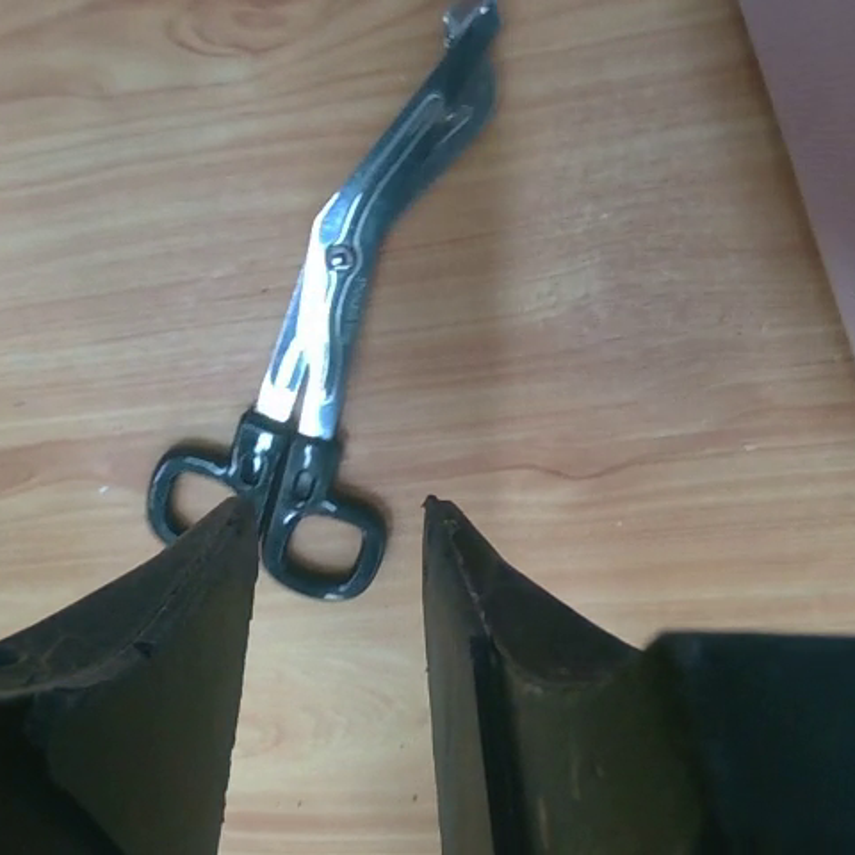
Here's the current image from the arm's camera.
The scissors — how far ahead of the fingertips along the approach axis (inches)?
1.2 in
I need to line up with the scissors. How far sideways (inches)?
left by 0.6 in
